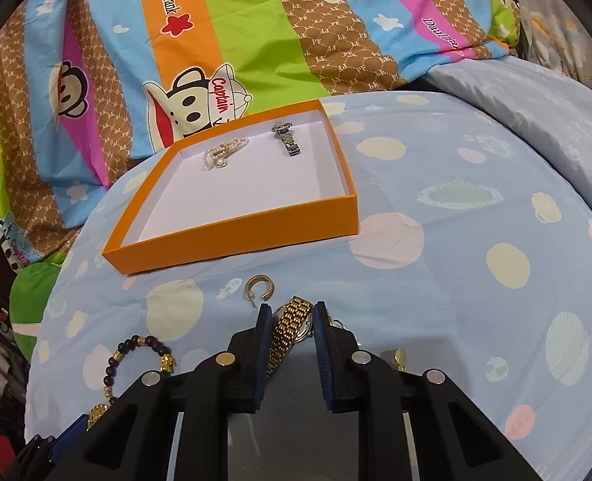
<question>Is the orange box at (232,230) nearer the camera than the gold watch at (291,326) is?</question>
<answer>no</answer>
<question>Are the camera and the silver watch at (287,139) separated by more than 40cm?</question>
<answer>no</answer>
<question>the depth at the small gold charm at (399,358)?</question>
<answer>around 9.9cm</answer>
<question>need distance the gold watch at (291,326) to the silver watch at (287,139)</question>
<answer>around 20.3cm</answer>
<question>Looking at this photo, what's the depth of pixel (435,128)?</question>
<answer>around 22.6cm</answer>
